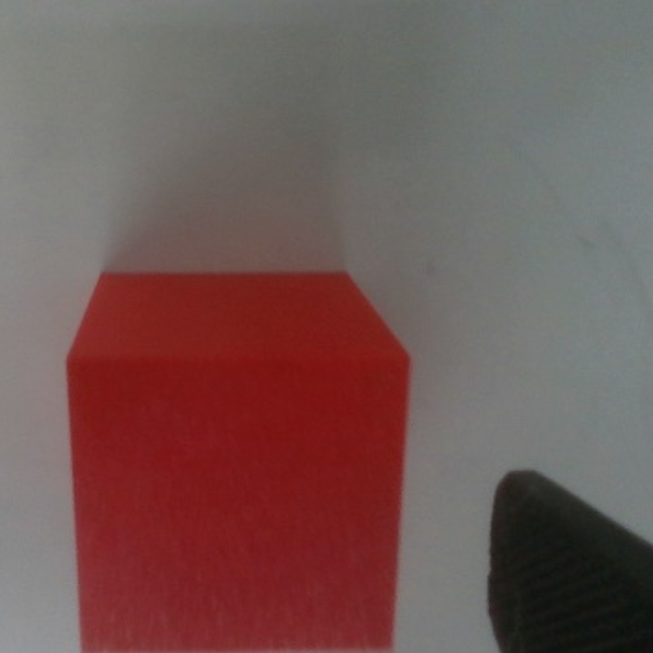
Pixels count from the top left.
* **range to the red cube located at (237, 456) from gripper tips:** 1.4 centimetres
